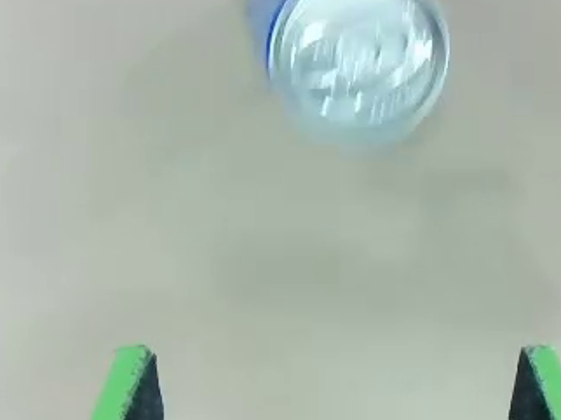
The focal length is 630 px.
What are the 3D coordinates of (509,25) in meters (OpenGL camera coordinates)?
(0.118, 0.097, -0.302)

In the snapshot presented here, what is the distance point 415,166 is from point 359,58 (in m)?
0.161

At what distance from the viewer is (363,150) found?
32.1 centimetres

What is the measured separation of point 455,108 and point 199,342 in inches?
7.59

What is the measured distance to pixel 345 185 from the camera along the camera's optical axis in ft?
1.075

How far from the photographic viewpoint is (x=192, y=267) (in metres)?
0.337

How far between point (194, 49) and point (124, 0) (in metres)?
0.041

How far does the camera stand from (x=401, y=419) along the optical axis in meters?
0.393

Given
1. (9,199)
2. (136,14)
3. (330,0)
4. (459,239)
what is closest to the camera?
(330,0)

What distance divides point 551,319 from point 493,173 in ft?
0.381

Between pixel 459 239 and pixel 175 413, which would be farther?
pixel 175 413

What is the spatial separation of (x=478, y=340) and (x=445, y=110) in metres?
0.151

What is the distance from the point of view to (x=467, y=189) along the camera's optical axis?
13.21 inches

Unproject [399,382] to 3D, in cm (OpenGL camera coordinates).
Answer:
(7.4, -10.9, -38.1)

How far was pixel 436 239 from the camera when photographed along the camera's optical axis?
13.60 inches

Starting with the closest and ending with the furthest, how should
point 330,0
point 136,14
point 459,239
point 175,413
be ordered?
1. point 330,0
2. point 136,14
3. point 459,239
4. point 175,413

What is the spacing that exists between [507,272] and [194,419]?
0.213m

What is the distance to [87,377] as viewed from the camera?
359 millimetres

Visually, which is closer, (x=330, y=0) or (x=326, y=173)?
(x=330, y=0)

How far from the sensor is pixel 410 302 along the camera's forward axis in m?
0.359

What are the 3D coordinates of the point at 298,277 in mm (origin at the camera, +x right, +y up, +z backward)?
(10, -37, -346)

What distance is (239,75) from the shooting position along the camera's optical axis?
11.85 inches
